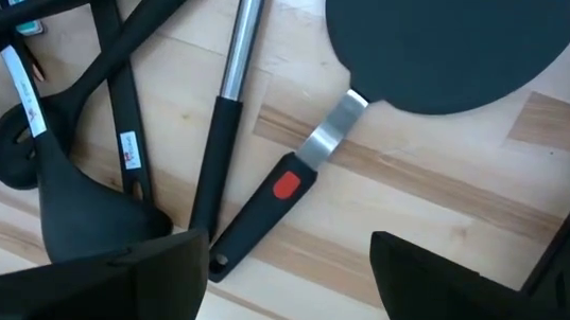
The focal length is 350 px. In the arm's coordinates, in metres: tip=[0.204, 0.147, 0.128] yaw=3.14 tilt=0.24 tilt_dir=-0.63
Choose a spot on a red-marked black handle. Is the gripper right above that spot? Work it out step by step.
Red-marked black handle: at (291, 179)
Where the gripper would land: (313, 175)
Gap right in the image: about -0.014 m
Gap up in the image: about -0.003 m
Image right, in the arm's axes = (cos(yaw), sin(yaw)) = (cos(3.14), sin(3.14)) = (-1.000, 0.002)
Image up, in the arm's axes = (-sin(yaw), cos(yaw)) = (-0.002, -1.000)
Move = gap right * image right + gap up * image up = -0.014 * (-1.000, 0.002) + (-0.003) * (-0.002, -1.000) = (0.014, 0.003) m
New position = tip + move = (0.204, 0.147) + (0.014, 0.003) = (0.218, 0.150) m
Length of the move = sqrt(0.014^2 + 0.003^2) = 0.014 m
Lined up (within 0.02 m)? 0.014 < 0.02, so yes
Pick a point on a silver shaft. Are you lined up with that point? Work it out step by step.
Silver shaft: at (333, 129)
Where the gripper would land: (313, 175)
Gap right in the image: about 0.012 m
Gap up in the image: about 0.029 m
Image right, in the arm's axes = (cos(yaw), sin(yaw)) = (cos(3.14), sin(3.14)) = (-1.000, 0.002)
Image up, in the arm's axes = (-sin(yaw), cos(yaw)) = (-0.002, -1.000)
Move = gap right * image right + gap up * image up = 0.012 * (-1.000, 0.002) + 0.029 * (-0.002, -1.000) = (-0.012, -0.029) m
New position = tip + move = (0.204, 0.147) + (-0.012, -0.029) = (0.192, 0.118) m
Length of the move = sqrt((-0.012)^2 + (-0.029)^2) = 0.031 m
Lined up (within 0.02 m)? 0.031 >= 0.02, so no
